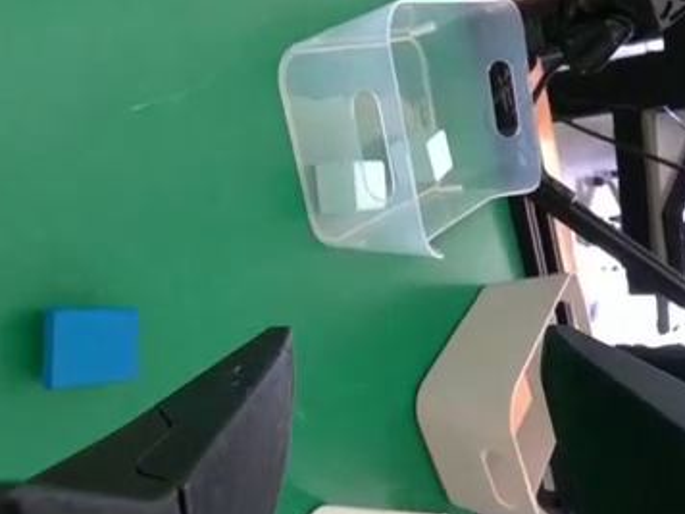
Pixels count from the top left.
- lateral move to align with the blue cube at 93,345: 0.112 metres left
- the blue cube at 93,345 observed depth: 0.236 metres
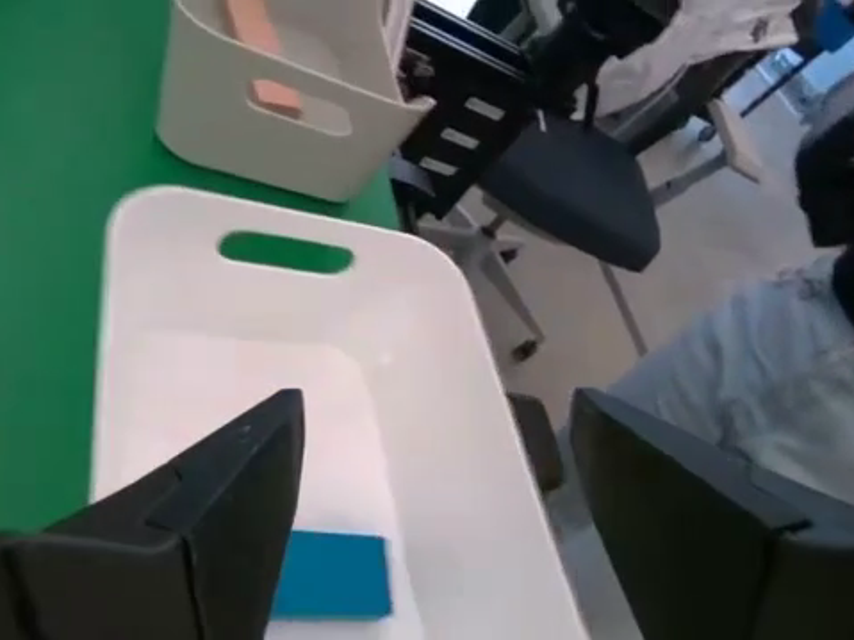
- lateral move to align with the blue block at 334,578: 0.027 metres left
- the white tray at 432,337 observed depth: 0.248 metres
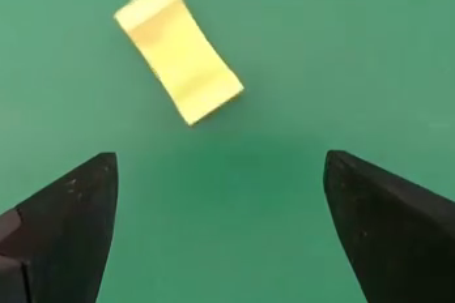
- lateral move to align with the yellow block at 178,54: 0.012 metres left
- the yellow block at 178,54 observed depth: 0.196 metres
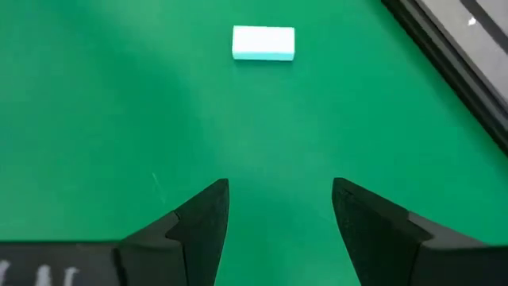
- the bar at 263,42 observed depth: 0.246 metres
